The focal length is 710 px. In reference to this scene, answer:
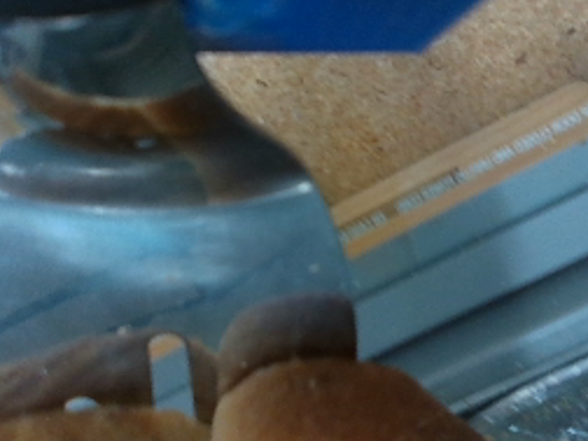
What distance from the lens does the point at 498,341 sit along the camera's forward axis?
150 mm

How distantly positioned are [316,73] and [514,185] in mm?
75

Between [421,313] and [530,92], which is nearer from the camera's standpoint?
[421,313]

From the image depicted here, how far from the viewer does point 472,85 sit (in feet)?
0.680

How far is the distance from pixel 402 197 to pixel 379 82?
3.4 centimetres

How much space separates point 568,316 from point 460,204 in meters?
0.031

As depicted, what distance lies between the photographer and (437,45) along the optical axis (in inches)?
7.90

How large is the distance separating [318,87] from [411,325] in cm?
8.0

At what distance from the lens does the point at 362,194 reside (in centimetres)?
21.8

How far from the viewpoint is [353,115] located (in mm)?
210

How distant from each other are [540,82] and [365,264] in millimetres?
91

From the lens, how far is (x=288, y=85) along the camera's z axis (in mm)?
205

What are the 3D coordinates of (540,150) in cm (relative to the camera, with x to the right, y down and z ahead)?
(5.1, -1.4, 14.7)

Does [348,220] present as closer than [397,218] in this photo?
No

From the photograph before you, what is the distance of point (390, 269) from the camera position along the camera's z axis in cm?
15.6

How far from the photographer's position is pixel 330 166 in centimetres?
21.7

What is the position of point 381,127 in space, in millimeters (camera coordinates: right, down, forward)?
(26, -28, 212)

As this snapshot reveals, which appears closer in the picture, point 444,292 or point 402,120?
point 444,292

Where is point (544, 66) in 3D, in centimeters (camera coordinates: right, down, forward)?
(7.3, -4.5, 20.6)

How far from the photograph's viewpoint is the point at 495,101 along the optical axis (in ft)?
0.688

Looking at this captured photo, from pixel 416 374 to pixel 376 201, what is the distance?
69 mm
